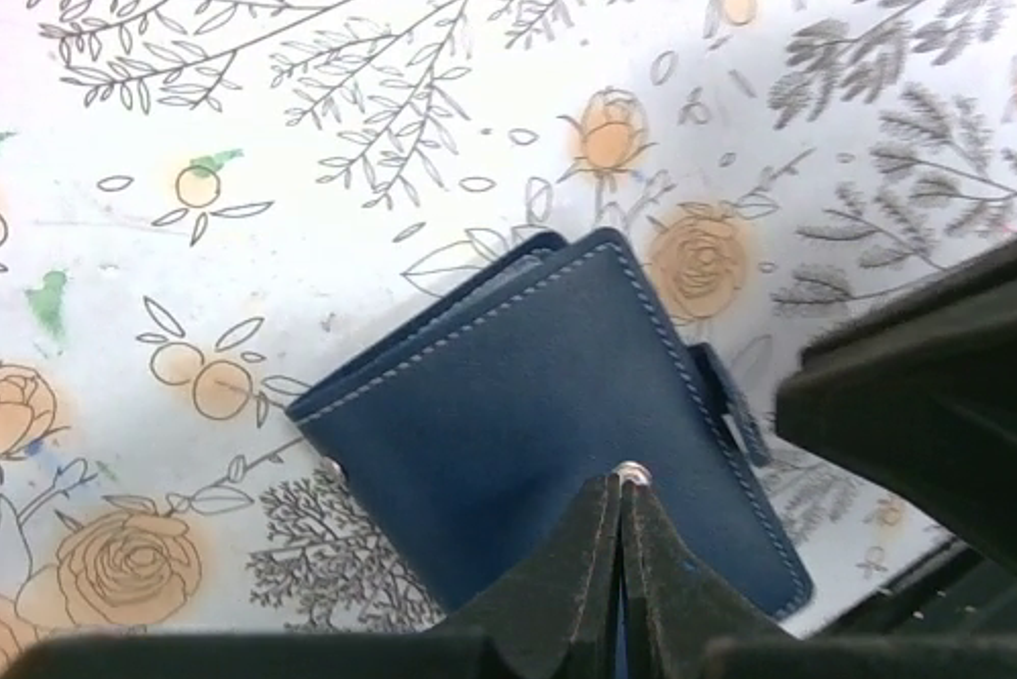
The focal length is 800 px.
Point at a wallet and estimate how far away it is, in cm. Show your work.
Pixel: (551, 374)
Edge pixels: (427, 587), (729, 375)
Size in the image = √((729 − 427)² + (587 − 375)²) = 369 px
Actual size ≈ 8.3 cm
Distance = focal length × actual size ÷ size in the image = 800 × 8.3 ÷ 369 = 18.0 cm
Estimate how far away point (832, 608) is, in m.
0.238
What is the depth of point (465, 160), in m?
0.180
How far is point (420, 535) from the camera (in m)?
0.174
